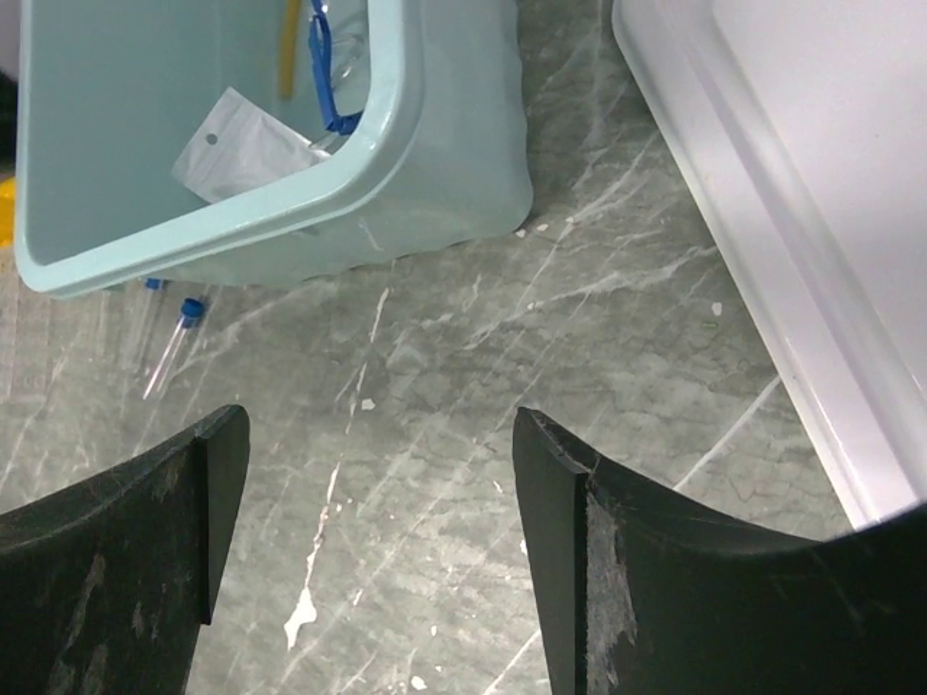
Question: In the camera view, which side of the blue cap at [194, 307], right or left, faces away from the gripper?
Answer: left

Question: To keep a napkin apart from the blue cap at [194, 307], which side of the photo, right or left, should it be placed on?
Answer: right

